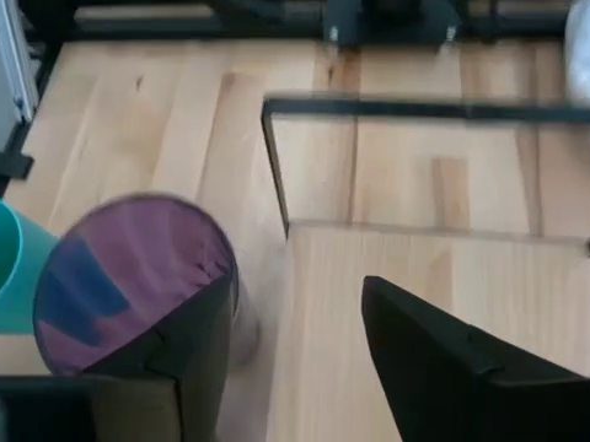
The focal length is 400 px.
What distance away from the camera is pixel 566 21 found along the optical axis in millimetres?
384

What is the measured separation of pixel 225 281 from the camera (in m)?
0.100

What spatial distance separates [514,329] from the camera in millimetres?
258

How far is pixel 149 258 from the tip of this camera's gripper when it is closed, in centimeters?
10.8

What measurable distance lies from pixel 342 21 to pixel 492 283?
0.273 m

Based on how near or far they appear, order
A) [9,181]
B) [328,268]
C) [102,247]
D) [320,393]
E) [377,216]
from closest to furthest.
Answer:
[102,247], [320,393], [328,268], [377,216], [9,181]

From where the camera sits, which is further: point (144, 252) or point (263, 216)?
point (263, 216)

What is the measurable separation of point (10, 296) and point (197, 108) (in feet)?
0.814

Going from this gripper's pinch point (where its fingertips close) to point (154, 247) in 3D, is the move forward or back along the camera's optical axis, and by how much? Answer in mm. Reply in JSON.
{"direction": "forward", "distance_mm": 79}

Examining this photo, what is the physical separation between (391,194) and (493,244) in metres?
0.091

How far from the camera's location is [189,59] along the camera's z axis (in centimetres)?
41.5

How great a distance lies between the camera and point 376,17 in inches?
15.19

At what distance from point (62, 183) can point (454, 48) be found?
40.2cm

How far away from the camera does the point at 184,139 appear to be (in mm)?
377

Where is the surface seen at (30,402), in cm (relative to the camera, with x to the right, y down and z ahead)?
(-2.3, 1.6, 3.3)

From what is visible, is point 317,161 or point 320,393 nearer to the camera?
point 320,393

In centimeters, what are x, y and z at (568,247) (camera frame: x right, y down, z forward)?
(18.3, 1.8, 27.8)

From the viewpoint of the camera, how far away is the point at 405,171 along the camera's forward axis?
0.349 m

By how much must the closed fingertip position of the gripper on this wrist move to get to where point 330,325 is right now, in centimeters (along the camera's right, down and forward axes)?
(2.0, 5.0, 15.3)

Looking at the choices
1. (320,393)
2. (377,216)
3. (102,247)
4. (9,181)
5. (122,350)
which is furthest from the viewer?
(9,181)

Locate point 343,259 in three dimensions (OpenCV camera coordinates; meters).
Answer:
(0.033, 0.027, 0.279)

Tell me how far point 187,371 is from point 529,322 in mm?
261

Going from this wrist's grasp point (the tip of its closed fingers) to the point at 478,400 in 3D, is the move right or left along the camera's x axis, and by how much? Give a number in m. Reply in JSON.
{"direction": "right", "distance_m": 0.025}

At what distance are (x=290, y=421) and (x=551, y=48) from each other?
1.317 ft

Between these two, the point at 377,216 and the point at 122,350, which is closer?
the point at 122,350

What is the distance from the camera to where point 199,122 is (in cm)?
38.3

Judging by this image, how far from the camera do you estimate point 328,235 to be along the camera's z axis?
0.939 feet
